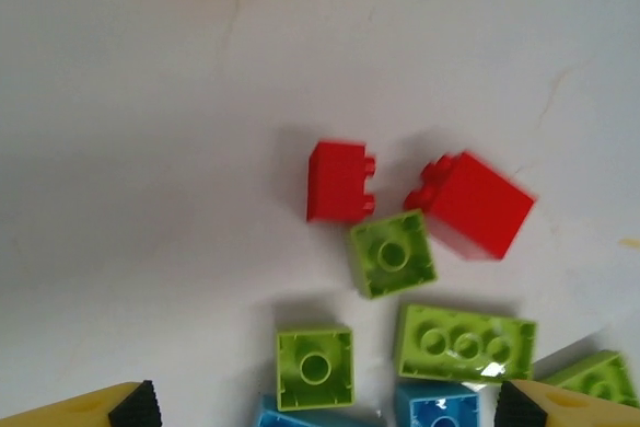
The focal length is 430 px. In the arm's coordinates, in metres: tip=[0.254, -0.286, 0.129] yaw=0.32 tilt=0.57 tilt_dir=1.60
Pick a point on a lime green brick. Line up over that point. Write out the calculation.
Lime green brick: pixel (315, 355)
Spot straight below the gripper: (287, 345)
Gap right in the picture ≈ 0.012 m
Gap up in the picture ≈ -0.004 m
Picture right, in the arm's axes = (cos(yaw), sin(yaw)) = (cos(0.32), sin(0.32)) = (0.949, 0.315)
Picture up, in the arm's axes = (-sin(yaw), cos(yaw)) = (-0.315, 0.949)
Move = gap right * picture right + gap up * picture up = 0.012 * (0.949, 0.315) + (-0.004) * (-0.315, 0.949) = (0.013, 0.000) m
New position = tip + move = (0.254, -0.286) + (0.013, 0.000) = (0.267, -0.286) m
Length of the move = sqrt(0.013^2 + 0.000^2) = 0.013 m
Lined up before moving (within 0.02 m)? 0.013 < 0.02, so yes
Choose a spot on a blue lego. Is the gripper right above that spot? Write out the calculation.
Blue lego: pixel (438, 415)
Spot straight below the gripper: (287, 345)
Gap right in the picture ≈ 0.064 m
Gap up in the picture ≈ -0.031 m
Picture right, in the arm's axes = (cos(yaw), sin(yaw)) = (cos(0.32), sin(0.32)) = (0.949, 0.315)
Picture up, in the arm's axes = (-sin(yaw), cos(yaw)) = (-0.315, 0.949)
Move = gap right * picture right + gap up * picture up = 0.064 * (0.949, 0.315) + (-0.031) * (-0.315, 0.949) = (0.071, -0.009) m
New position = tip + move = (0.254, -0.286) + (0.071, -0.009) = (0.325, -0.295) m
Length of the move = sqrt(0.071^2 + (-0.009)^2) = 0.072 m
Lined up (within 0.02 m)? 0.072 >= 0.02, so no
